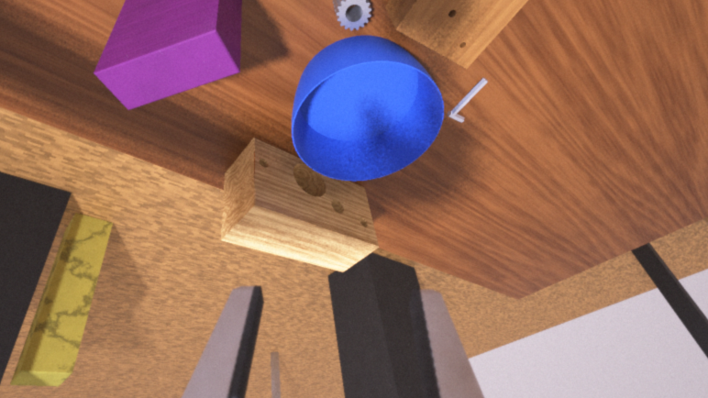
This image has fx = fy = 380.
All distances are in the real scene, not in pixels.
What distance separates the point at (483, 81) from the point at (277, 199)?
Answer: 9 inches
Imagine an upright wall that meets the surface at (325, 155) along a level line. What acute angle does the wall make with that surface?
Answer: 9 degrees
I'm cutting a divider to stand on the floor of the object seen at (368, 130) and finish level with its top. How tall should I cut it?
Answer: 2 inches
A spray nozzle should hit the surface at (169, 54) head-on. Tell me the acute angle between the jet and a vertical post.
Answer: 1 degree
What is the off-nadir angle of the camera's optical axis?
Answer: 53 degrees
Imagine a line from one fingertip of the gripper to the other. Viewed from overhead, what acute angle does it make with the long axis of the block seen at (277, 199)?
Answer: 39 degrees
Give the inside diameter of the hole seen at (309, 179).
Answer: 2 inches
